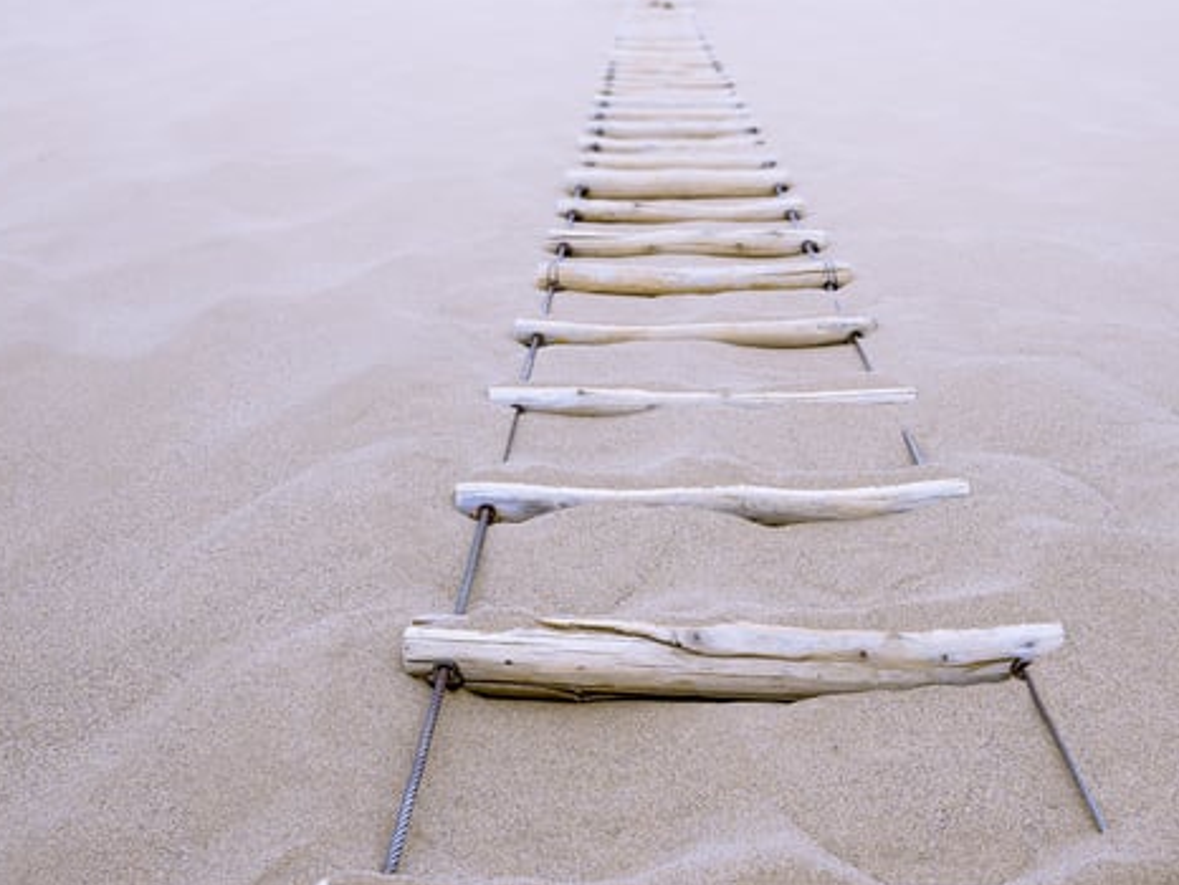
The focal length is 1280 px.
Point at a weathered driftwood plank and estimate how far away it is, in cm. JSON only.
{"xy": [709, 658], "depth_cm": 146.2}
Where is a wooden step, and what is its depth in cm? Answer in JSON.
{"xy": [709, 496], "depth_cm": 178.6}
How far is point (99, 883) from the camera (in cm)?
122.0
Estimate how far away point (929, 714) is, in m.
1.441
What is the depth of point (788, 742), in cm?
140.4
